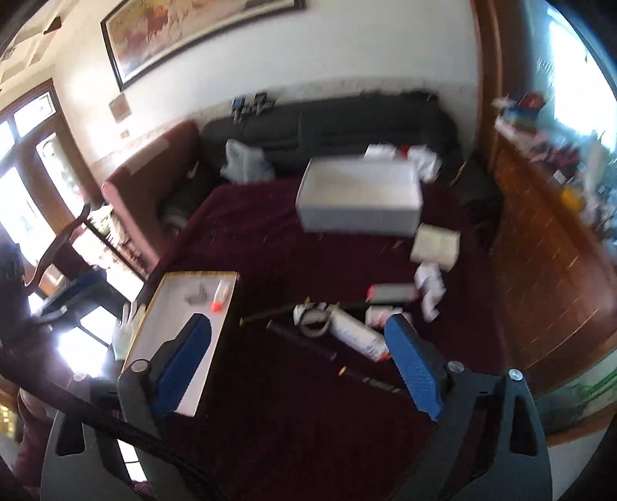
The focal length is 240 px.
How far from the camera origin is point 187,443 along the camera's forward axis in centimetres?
29.4

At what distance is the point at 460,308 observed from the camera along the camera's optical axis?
0.381 m

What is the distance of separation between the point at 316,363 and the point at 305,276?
7.71 inches

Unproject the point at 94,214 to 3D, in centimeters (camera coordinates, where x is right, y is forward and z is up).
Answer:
(-255.2, 216.7, 50.3)

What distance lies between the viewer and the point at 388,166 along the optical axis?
570mm

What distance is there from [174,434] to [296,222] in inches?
23.43

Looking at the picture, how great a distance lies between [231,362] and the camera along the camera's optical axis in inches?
16.06

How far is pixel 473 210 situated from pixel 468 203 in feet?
0.180

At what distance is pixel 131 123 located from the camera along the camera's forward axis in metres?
1.662

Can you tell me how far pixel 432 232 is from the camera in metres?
0.485

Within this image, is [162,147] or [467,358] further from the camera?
[162,147]

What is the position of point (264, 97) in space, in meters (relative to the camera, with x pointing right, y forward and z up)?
(-0.219, 1.373, 1.077)

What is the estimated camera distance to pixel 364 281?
1.573ft

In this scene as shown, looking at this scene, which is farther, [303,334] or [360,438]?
[303,334]

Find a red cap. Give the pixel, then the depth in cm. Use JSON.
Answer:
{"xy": [217, 308], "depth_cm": 48.7}

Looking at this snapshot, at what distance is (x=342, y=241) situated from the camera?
1.869 ft

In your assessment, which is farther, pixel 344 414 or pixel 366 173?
pixel 366 173

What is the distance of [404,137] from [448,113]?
1.644ft
